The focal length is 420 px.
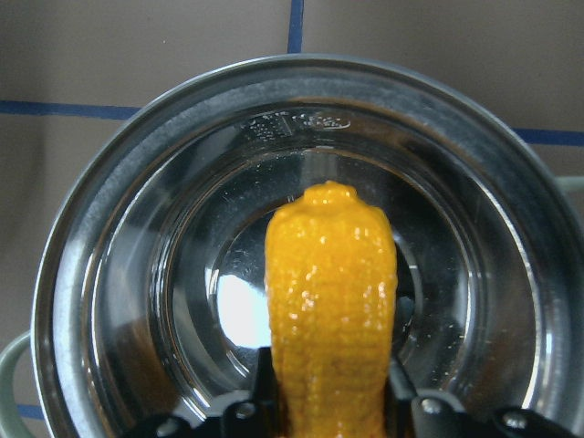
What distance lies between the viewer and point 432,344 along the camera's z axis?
25.3cm

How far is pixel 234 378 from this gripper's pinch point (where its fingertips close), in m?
0.126

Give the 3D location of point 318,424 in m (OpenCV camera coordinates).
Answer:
(0.006, 0.066, 0.133)

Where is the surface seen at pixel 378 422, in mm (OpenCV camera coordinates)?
(26, 67, 136)

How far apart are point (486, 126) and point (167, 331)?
0.671 ft

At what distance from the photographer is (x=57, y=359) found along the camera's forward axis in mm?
190

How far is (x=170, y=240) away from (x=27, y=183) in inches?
6.27

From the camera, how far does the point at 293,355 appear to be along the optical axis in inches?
5.25

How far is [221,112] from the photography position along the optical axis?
18.8cm

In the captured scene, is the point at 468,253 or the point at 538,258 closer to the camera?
the point at 538,258

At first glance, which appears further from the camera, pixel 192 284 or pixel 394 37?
pixel 394 37

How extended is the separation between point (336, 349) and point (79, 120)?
0.935 feet

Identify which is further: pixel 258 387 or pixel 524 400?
pixel 524 400

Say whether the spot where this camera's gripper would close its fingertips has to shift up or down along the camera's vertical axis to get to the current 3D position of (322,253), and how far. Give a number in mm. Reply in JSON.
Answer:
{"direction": "up", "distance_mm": 49}

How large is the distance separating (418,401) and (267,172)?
0.561 ft

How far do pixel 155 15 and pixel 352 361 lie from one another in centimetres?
29.5

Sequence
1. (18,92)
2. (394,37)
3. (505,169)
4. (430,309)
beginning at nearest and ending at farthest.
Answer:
(505,169) < (430,309) < (394,37) < (18,92)

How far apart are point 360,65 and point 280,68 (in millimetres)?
34

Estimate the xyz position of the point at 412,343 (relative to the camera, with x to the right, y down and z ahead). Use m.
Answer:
(0.071, 0.079, 0.261)

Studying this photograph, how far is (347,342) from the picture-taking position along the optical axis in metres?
0.130

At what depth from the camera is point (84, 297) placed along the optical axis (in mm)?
198

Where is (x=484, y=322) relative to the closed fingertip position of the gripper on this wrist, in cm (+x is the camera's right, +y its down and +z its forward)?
(9.0, -0.3, 6.8)

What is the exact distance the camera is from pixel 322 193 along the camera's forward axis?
143mm

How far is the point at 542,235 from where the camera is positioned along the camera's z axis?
0.173 metres

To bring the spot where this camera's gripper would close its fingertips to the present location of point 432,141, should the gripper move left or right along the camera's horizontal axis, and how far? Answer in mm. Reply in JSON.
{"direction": "right", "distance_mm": 49}

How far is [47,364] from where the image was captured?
0.188 meters

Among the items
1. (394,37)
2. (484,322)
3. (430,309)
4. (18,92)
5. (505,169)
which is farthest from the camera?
(18,92)
